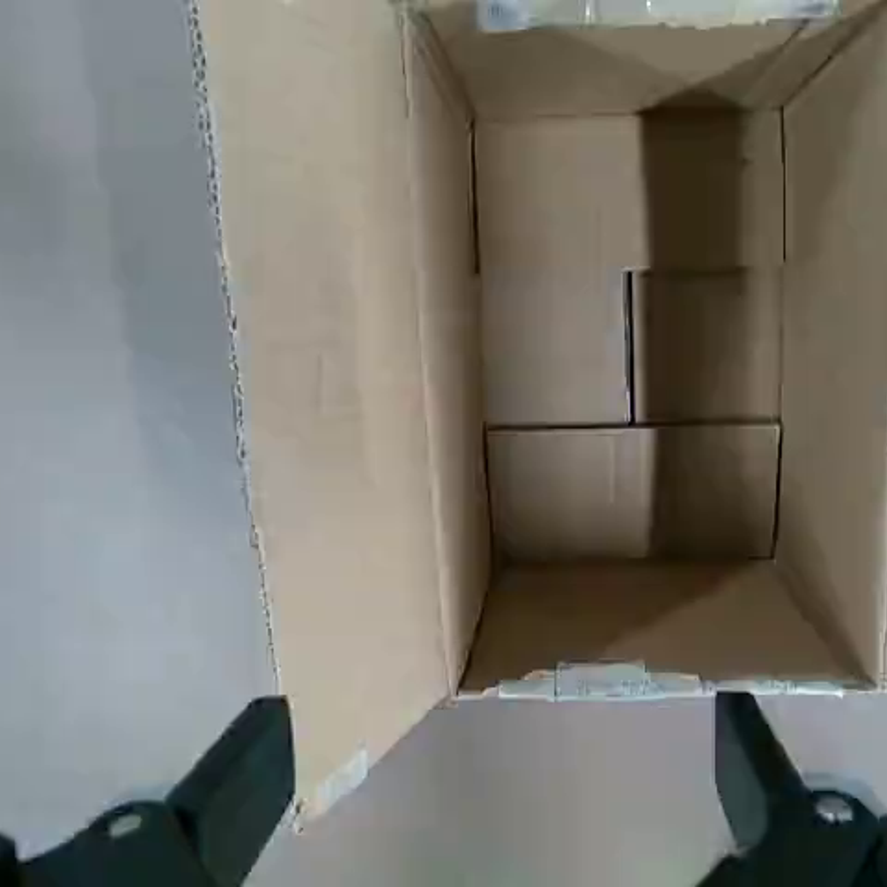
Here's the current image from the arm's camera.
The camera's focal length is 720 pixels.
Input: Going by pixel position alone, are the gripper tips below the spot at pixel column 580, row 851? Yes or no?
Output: No.
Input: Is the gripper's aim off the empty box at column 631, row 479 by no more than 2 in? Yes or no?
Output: No.
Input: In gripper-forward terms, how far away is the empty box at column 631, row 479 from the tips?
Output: About 0.400 m.
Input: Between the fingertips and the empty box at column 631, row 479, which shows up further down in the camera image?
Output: The fingertips.
